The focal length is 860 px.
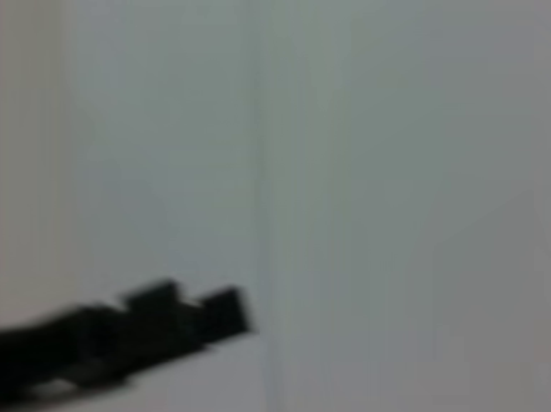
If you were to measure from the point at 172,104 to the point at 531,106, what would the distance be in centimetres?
42.5

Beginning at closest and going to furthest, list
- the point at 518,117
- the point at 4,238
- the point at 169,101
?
the point at 518,117
the point at 169,101
the point at 4,238

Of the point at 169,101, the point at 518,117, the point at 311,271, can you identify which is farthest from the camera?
the point at 169,101

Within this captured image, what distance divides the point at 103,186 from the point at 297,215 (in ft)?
1.13

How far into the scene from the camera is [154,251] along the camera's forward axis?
2.937 feet

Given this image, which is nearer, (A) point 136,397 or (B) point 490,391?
(B) point 490,391

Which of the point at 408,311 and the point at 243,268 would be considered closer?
the point at 408,311

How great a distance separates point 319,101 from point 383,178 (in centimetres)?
9.5

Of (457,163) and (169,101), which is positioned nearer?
(457,163)

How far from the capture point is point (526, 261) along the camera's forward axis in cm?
54.0

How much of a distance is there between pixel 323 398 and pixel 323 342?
0.04 meters

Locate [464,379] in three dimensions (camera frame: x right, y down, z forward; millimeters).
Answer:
(125, 114, 580)

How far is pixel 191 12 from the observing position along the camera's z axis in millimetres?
831

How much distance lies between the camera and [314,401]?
0.70 metres

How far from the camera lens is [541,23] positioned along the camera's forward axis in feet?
1.73

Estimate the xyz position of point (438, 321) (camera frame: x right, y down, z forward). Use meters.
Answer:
(0.111, 0.079, 0.597)

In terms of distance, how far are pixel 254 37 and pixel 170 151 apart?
172mm

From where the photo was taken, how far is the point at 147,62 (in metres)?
0.90

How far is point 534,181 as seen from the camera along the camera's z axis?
0.53 m

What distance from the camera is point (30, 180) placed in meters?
1.15

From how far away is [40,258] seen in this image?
1.12m

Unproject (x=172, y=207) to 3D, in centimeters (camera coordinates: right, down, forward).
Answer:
(-10.4, 0.1, 87.0)

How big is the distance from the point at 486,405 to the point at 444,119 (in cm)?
19.0
